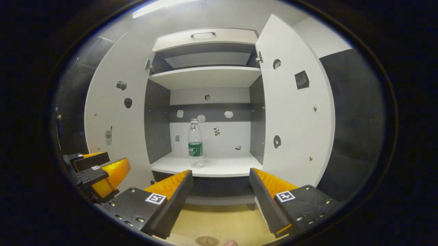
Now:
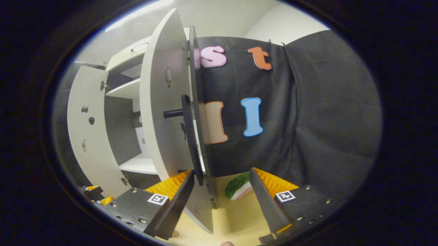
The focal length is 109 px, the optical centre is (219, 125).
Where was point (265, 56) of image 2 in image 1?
hidden
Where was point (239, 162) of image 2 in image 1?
hidden
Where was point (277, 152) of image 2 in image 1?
hidden
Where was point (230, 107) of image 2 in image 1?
hidden
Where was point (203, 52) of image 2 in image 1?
hidden
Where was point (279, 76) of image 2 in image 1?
hidden
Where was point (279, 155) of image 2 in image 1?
hidden
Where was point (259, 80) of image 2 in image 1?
hidden
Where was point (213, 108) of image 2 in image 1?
hidden
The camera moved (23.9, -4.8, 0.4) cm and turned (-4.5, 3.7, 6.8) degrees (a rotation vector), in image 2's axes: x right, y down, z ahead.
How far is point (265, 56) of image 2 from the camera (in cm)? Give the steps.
Same point in image 1: hidden, so can't triangulate
Estimated depth ~ 66.6 cm
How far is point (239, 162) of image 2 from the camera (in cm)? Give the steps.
Same point in image 1: hidden, so can't triangulate
Estimated depth ~ 76.7 cm
